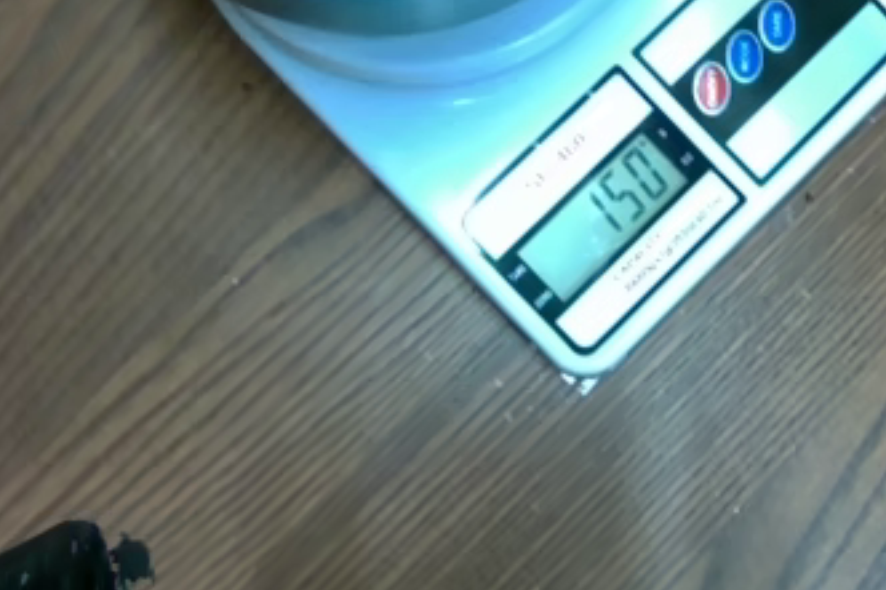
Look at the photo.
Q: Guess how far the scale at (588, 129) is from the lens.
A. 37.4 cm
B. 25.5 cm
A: B
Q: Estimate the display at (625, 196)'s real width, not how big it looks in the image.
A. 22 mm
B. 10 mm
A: A
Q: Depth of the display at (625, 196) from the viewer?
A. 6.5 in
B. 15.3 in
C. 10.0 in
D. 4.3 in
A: C
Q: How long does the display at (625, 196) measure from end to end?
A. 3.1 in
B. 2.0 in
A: B
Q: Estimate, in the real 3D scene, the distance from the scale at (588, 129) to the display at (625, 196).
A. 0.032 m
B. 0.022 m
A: B
